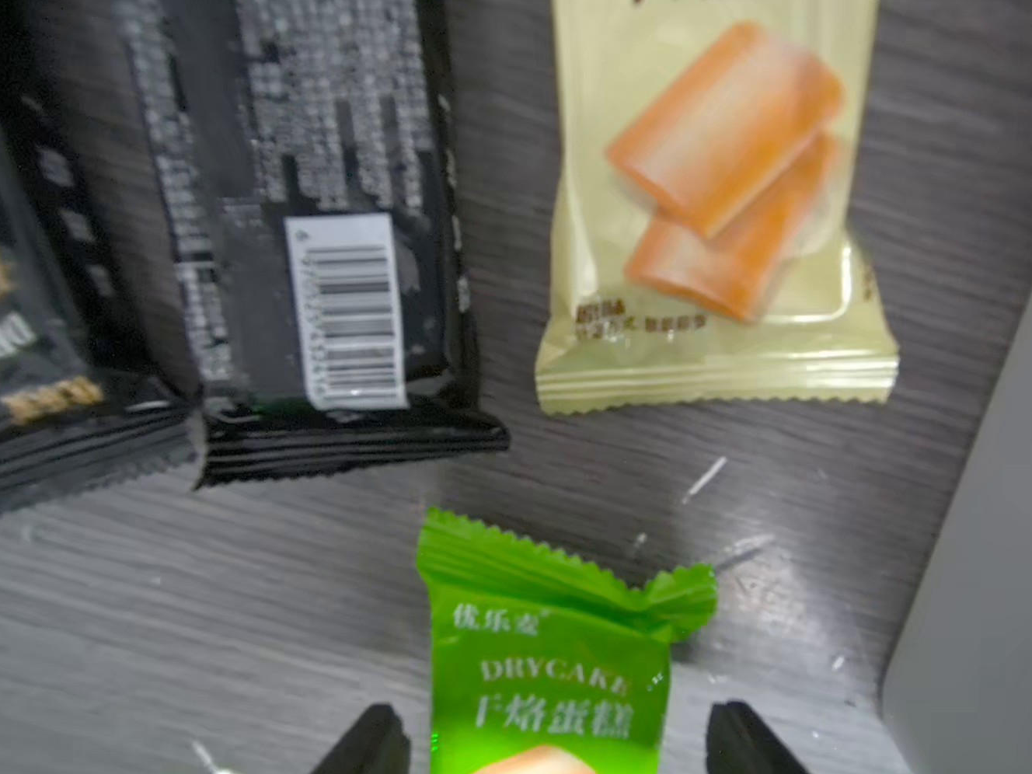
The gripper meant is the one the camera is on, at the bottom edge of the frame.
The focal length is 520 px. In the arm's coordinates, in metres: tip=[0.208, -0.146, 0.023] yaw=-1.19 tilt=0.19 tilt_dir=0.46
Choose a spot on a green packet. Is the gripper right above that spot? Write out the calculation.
Green packet: pixel (551, 643)
Going straight down, the gripper lands at: (539, 740)
Gap right in the picture ~ 0.002 m
Gap up in the picture ~ 0.021 m
Picture right, in the arm's axes = (cos(yaw), sin(yaw)) = (cos(-1.19), sin(-1.19)) = (0.372, -0.928)
Picture up, in the arm's axes = (-sin(yaw), cos(yaw)) = (0.928, 0.372)
Move = gap right * picture right + gap up * picture up = 0.002 * (0.372, -0.928) + 0.021 * (0.928, 0.372) = (0.020, 0.006) m
Target = tip + move = (0.208, -0.146) + (0.020, 0.006) = (0.228, -0.140) m
Distance to move = sqrt(0.020**2 + 0.006**2) = 0.021 m
Lined up (within 0.02 m)? 0.021 >= 0.02, so no
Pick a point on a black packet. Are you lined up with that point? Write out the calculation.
Black packet: pixel (292, 86)
Going straight down, the gripper lands at: (539, 740)
Gap right in the picture ~ -0.033 m
Gap up in the picture ~ 0.098 m
Picture right, in the arm's axes = (cos(yaw), sin(yaw)) = (cos(-1.19), sin(-1.19)) = (0.372, -0.928)
Picture up, in the arm's axes = (-sin(yaw), cos(yaw)) = (0.928, 0.372)
Move = gap right * picture right + gap up * picture up = -0.033 * (0.372, -0.928) + 0.098 * (0.928, 0.372) = (0.079, 0.067) m
Target = tip + move = (0.208, -0.146) + (0.079, 0.067) = (0.287, -0.079) m
Distance to move = sqrt(0.079**2 + 0.067**2) = 0.104 m
Lined up (within 0.02 m)? 0.104 >= 0.02, so no
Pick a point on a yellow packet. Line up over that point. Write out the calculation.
Yellow packet: pixel (716, 297)
Going straight down, the gripper lands at: (539, 740)
Gap right in the picture ~ 0.025 m
Gap up in the picture ~ 0.073 m
Picture right, in the arm's axes = (cos(yaw), sin(yaw)) = (cos(-1.19), sin(-1.19)) = (0.372, -0.928)
Picture up, in the arm's axes = (-sin(yaw), cos(yaw)) = (0.928, 0.372)
Move = gap right * picture right + gap up * picture up = 0.025 * (0.372, -0.928) + 0.073 * (0.928, 0.372) = (0.077, 0.004) m
Target = tip + move = (0.208, -0.146) + (0.077, 0.004) = (0.285, -0.142) m
Distance to move = sqrt(0.077**2 + 0.004**2) = 0.077 m
Lined up before moving (within 0.02 m)? 0.077 >= 0.02, so no
